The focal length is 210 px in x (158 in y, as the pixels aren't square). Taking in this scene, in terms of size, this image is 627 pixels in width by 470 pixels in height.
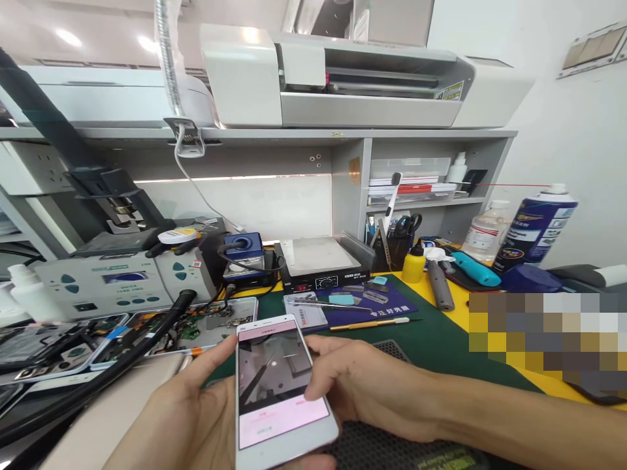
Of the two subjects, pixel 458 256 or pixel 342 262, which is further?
pixel 458 256

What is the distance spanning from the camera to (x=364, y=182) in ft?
1.268

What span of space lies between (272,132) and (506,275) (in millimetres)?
496

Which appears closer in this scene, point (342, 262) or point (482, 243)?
point (342, 262)

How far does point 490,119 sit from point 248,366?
62.7 centimetres

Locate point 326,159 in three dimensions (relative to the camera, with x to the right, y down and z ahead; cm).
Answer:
(3.3, -24.7, 51.5)

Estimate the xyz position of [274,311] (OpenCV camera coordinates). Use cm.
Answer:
(-6.2, 16.4, 33.9)

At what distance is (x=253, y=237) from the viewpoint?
0.429 metres

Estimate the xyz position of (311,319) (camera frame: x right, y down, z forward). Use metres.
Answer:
(-0.003, 0.163, 0.305)

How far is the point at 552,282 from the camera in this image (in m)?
0.318

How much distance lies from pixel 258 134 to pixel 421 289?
1.440ft

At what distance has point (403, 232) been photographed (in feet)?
1.256

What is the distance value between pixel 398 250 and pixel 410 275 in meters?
0.068

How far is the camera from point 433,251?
44.9cm

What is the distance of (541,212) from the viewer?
338mm

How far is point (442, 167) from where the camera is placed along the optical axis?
0.416 meters

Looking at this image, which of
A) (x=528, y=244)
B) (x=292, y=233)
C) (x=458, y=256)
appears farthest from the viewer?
(x=292, y=233)

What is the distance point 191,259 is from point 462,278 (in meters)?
0.470

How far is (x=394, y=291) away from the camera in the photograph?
367 mm

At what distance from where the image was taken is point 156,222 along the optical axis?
343mm

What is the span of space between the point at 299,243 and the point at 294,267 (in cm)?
13.0

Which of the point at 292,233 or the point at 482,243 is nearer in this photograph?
the point at 482,243

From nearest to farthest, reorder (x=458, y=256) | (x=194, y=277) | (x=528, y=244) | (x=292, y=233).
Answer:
(x=194, y=277) < (x=528, y=244) < (x=458, y=256) < (x=292, y=233)
